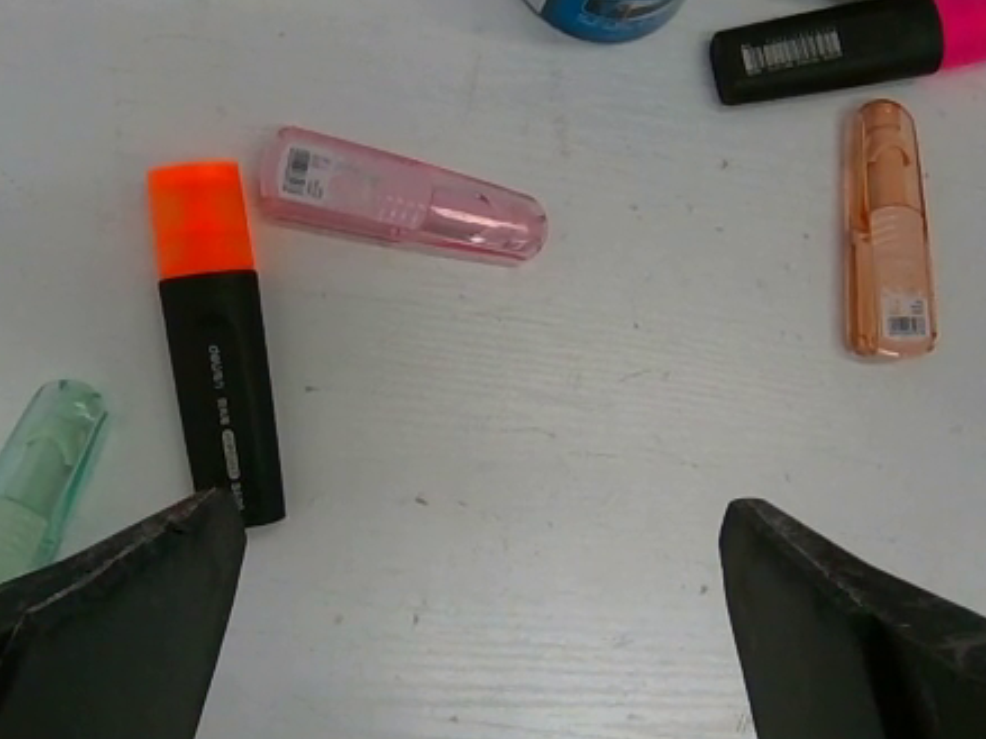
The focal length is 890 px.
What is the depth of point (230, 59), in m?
0.265
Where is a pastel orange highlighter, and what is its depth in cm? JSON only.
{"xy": [888, 230], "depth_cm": 28.2}
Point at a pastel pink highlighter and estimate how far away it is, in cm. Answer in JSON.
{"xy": [403, 194], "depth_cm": 25.9}
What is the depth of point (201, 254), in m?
0.246
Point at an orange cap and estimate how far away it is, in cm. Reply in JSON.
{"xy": [205, 221], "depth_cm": 24.7}
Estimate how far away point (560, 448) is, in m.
0.277
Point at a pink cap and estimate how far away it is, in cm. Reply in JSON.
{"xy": [980, 23], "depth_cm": 28.5}
